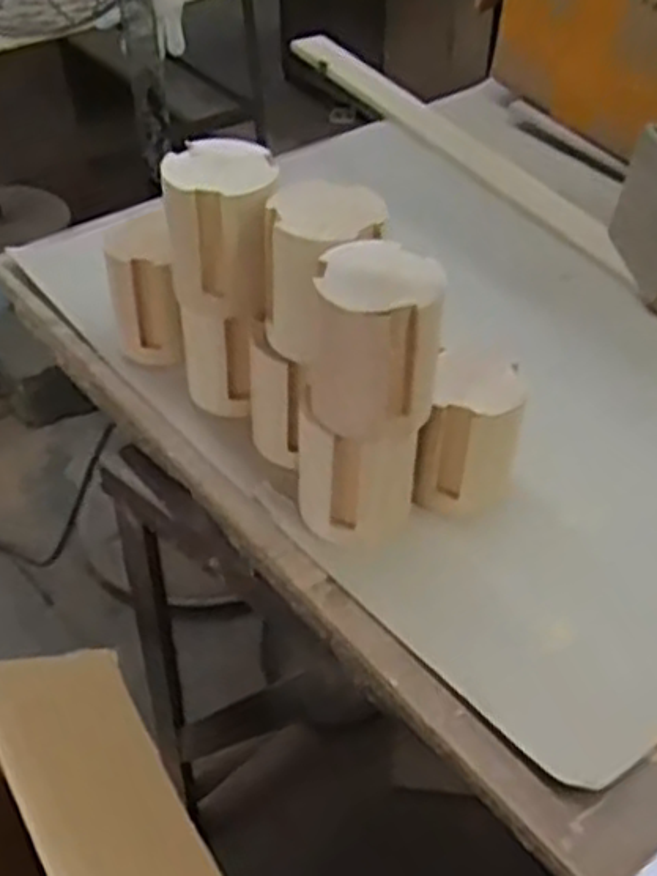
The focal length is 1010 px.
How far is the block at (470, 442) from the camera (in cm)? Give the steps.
Edge pixels: (486, 351), (454, 516)
True span ≈ 11.8 cm
Span in the image = √((486 - 454)² + (516 - 351)²) = 168 px
Distance = focal length × true span / span in the image = 1010 × 11.8 / 168 = 70.9 cm
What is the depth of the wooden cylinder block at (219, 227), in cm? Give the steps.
Edge pixels: (222, 138), (203, 312)
True span ≈ 12.2 cm
Span in the image = √((222 - 203)² + (312 - 138)²) = 175 px
Distance = focal length × true span / span in the image = 1010 × 12.2 / 175 = 70.4 cm
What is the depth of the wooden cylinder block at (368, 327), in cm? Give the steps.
Edge pixels: (384, 240), (370, 436)
True span ≈ 12.2 cm
Span in the image = √((384 - 370)² + (436 - 240)²) = 196 px
Distance = focal length × true span / span in the image = 1010 × 12.2 / 196 = 62.9 cm
